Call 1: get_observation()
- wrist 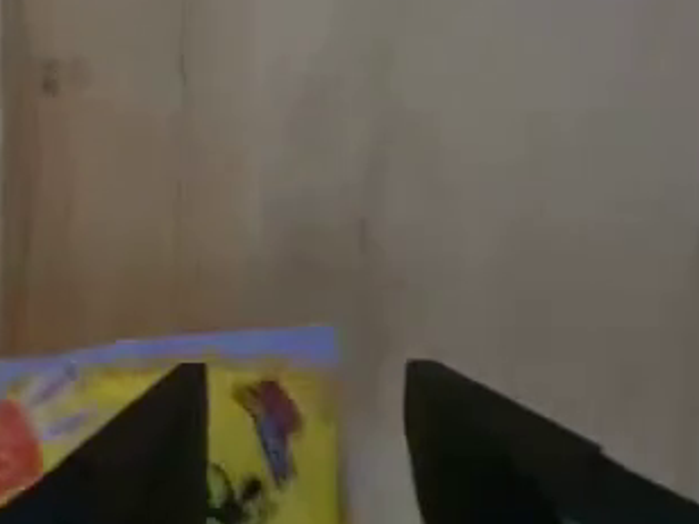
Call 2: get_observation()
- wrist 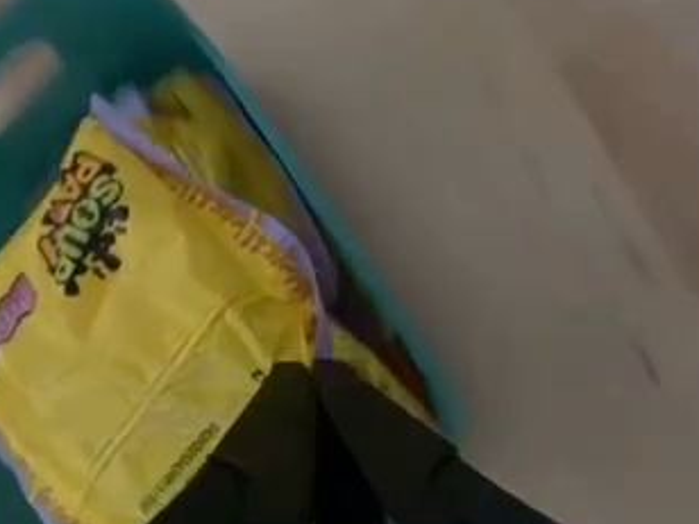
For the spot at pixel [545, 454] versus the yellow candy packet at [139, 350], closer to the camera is the yellow candy packet at [139, 350].
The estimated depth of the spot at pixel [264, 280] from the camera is 11.6 cm.
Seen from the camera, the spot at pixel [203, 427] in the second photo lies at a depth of 11.3 cm.
